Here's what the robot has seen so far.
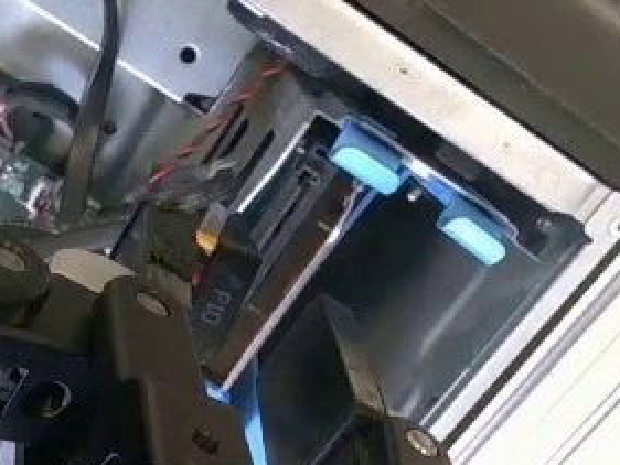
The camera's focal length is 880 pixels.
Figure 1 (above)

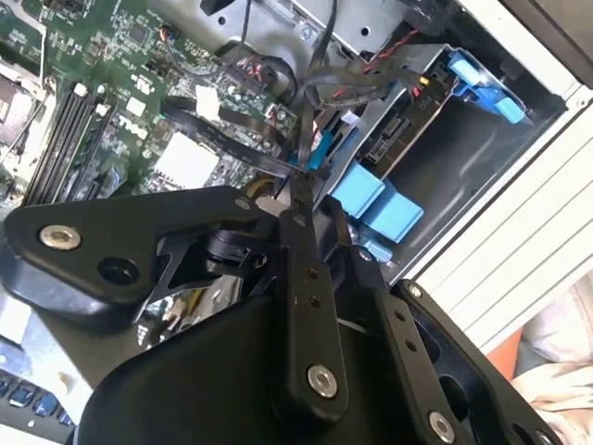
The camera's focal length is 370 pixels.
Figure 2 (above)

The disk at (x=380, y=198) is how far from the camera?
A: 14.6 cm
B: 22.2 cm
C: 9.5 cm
B
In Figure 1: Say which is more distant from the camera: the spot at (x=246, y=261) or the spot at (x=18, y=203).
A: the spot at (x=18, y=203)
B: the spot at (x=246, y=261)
A
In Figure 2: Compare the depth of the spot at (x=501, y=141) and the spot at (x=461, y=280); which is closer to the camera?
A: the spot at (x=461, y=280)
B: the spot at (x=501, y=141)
B
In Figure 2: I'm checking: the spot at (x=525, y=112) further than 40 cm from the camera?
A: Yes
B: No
B
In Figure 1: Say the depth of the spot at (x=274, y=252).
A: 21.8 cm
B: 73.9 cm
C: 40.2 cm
A
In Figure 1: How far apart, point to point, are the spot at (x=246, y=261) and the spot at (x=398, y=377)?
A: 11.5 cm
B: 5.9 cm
A
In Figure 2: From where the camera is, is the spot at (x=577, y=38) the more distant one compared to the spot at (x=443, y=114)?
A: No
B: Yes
A
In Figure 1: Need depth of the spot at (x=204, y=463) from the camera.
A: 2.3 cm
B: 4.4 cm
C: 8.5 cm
C
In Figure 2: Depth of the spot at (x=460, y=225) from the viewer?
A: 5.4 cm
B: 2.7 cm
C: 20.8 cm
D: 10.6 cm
C
